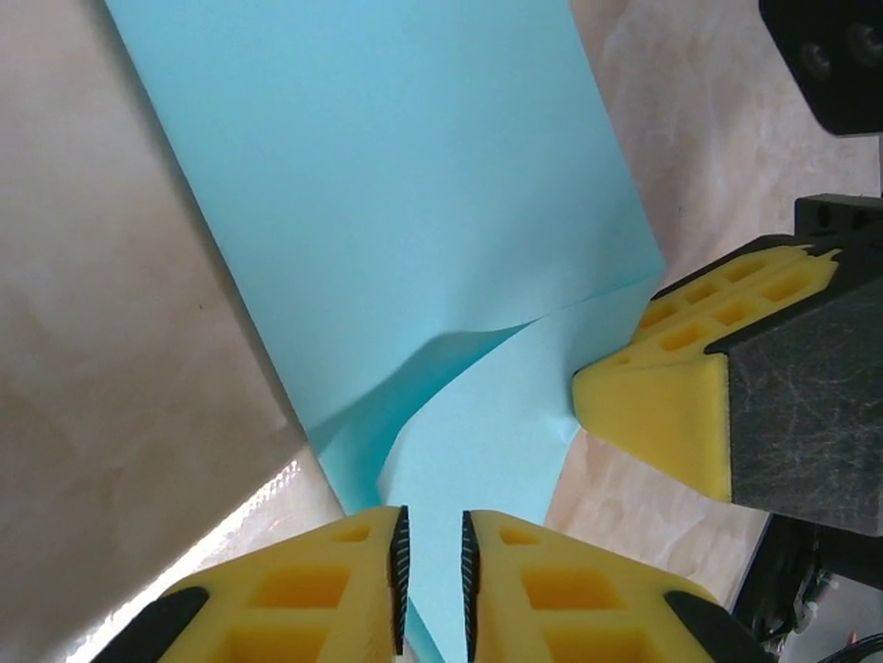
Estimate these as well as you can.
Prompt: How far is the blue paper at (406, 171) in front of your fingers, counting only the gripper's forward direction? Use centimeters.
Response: 5.3 cm

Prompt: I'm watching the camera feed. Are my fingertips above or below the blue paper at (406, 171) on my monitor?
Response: below

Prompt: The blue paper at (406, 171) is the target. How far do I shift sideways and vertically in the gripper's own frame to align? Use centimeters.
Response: 0.7 cm left, 5.2 cm up

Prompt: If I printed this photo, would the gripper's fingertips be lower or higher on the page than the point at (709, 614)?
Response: higher

